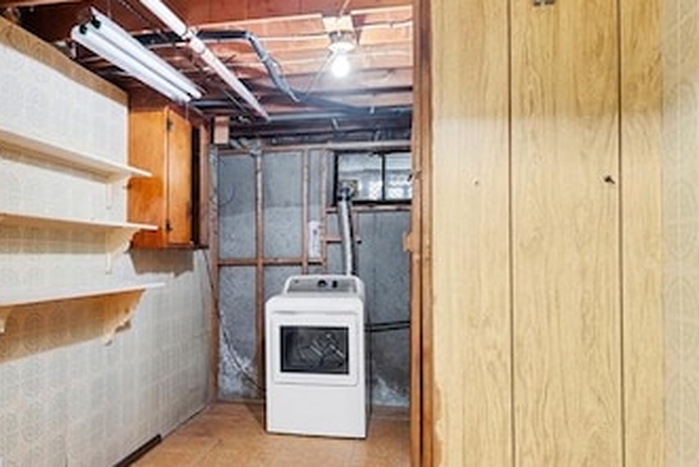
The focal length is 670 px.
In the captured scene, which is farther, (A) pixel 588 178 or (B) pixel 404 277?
(B) pixel 404 277

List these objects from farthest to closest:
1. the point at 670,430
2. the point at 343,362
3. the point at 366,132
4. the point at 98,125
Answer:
the point at 366,132, the point at 343,362, the point at 98,125, the point at 670,430

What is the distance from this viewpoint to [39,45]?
9.07 feet

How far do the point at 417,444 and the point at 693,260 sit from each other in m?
1.22

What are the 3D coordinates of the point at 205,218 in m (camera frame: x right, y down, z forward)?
(-1.06, -0.11, 4.75)

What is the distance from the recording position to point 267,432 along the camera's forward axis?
4.54 metres

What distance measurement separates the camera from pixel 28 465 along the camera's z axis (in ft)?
8.51

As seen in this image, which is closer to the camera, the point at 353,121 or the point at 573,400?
the point at 573,400

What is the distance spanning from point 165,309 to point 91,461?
134 cm

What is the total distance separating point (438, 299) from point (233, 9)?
1912 millimetres

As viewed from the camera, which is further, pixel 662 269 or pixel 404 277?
pixel 404 277

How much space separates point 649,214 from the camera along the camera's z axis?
151cm

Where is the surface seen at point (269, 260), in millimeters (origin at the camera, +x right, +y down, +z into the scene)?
(-697, 233, 5600)

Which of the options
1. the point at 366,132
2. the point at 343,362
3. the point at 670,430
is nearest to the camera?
the point at 670,430

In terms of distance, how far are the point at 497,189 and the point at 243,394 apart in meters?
4.46

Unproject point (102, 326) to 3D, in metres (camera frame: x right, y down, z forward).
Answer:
(-1.30, 0.49, 3.32)

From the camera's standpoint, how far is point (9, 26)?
8.28 ft

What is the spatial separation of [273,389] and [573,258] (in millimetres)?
3336

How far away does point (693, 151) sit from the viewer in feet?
4.45

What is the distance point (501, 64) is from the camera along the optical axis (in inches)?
60.4

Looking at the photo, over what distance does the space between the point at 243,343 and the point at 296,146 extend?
172 centimetres

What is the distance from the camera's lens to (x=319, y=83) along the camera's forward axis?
14.5 feet

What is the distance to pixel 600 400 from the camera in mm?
1518
